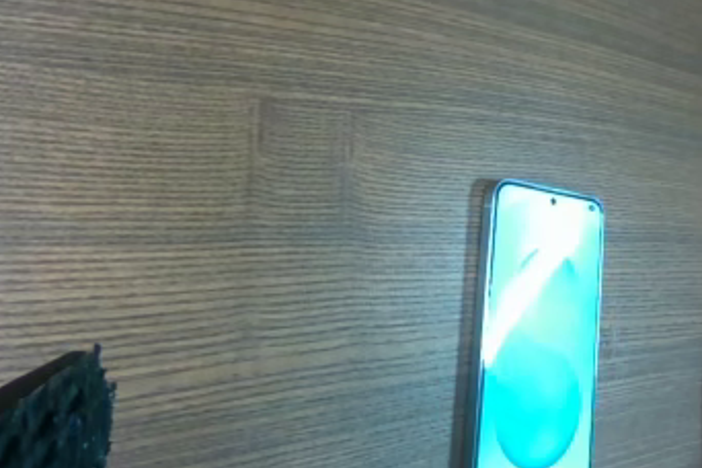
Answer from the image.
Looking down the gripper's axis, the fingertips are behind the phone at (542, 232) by 17.7 centimeters.
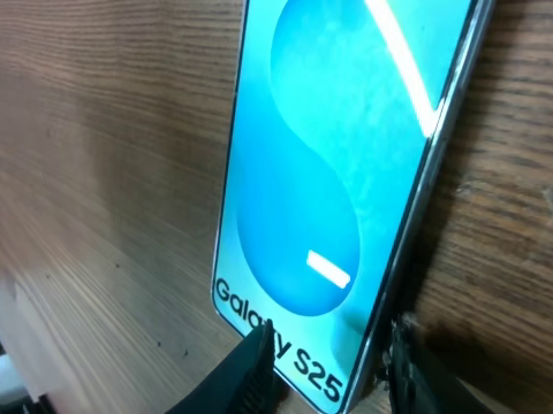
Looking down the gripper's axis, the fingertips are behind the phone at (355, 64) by 2.0 centimeters.
